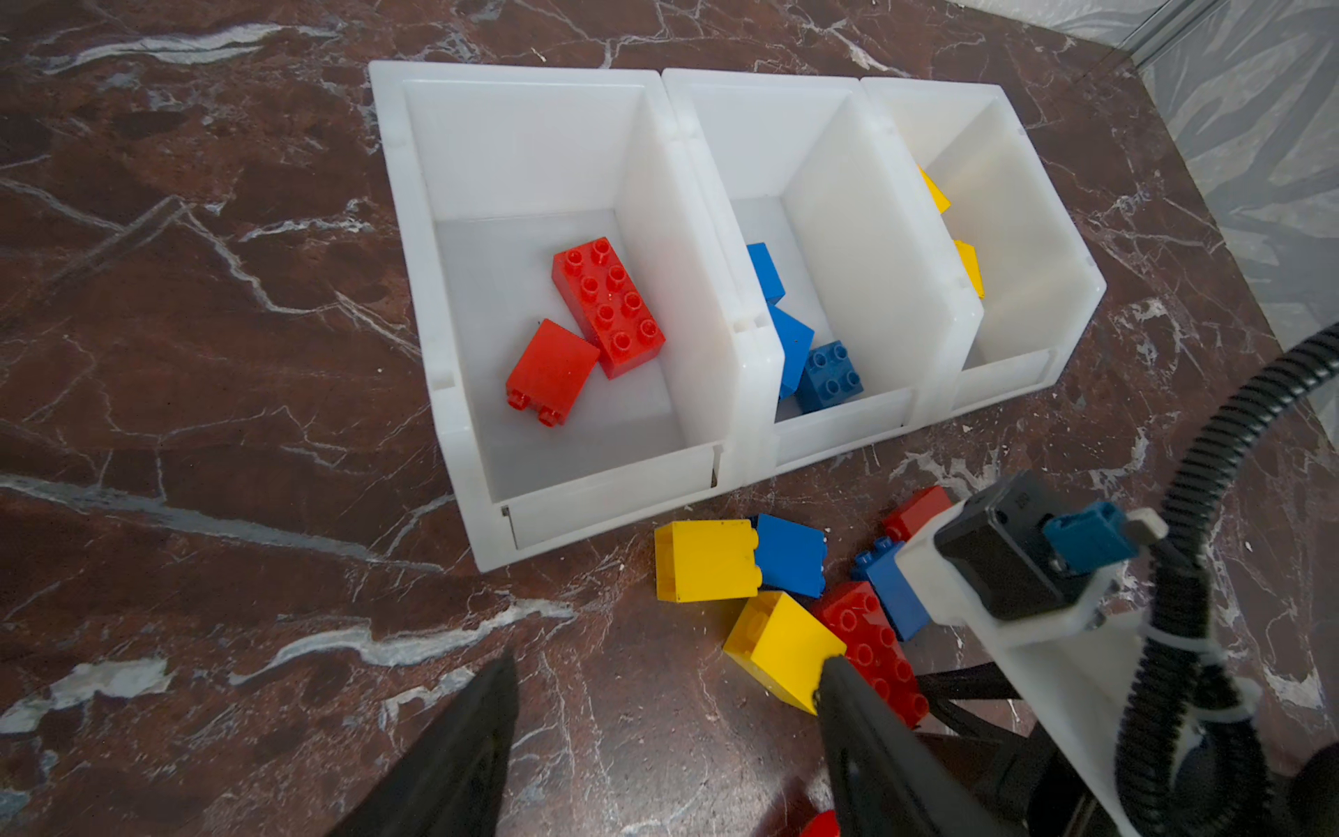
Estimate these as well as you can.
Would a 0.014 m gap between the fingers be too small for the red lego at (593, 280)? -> yep
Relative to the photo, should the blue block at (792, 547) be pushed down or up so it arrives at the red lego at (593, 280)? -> up
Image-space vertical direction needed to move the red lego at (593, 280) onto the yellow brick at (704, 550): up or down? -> down
